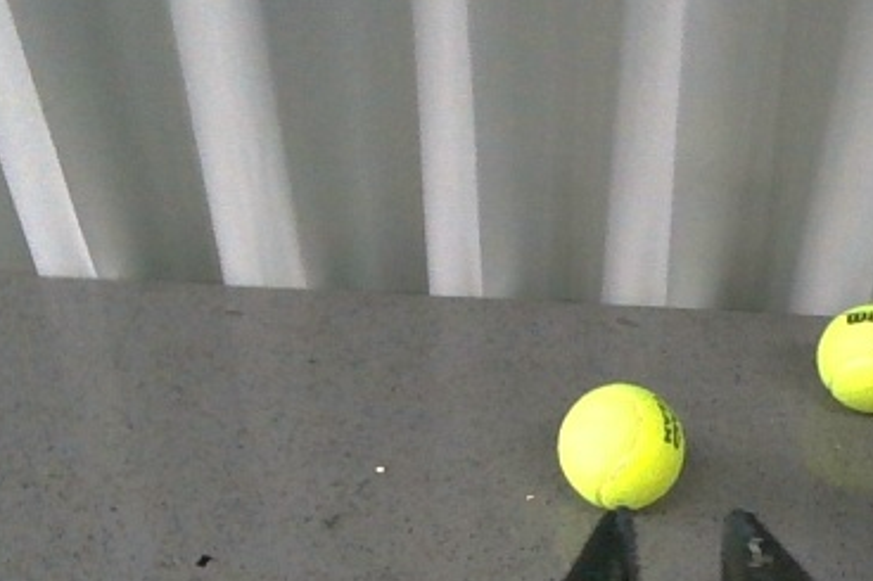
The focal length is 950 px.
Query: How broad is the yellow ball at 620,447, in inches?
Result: 2.6 inches
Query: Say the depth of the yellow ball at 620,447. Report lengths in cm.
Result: 48.3 centimeters
